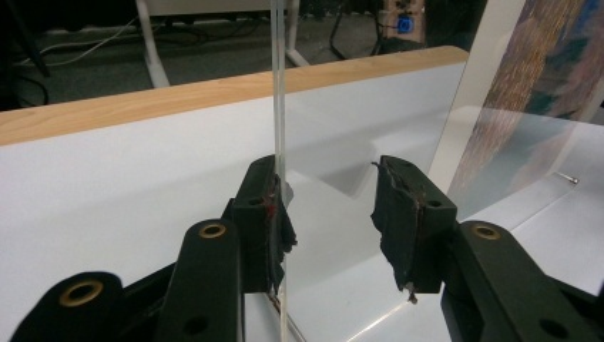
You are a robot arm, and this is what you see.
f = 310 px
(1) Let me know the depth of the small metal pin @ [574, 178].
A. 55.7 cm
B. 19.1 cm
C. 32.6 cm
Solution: C
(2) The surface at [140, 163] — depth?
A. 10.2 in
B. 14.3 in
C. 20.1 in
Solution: A
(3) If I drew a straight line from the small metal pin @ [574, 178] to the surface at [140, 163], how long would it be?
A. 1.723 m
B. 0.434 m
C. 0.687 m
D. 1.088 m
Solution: B
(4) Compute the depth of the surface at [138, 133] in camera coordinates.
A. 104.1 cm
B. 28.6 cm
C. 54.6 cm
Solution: B
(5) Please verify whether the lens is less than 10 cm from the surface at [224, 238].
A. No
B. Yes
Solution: B
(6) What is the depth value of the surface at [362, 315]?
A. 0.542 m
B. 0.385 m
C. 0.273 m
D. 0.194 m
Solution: D
